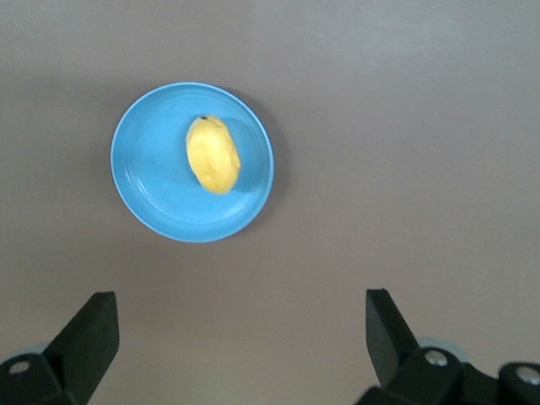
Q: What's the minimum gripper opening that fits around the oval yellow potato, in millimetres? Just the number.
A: 52
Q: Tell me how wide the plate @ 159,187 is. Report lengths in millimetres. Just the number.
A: 198
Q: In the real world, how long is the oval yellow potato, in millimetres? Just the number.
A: 89
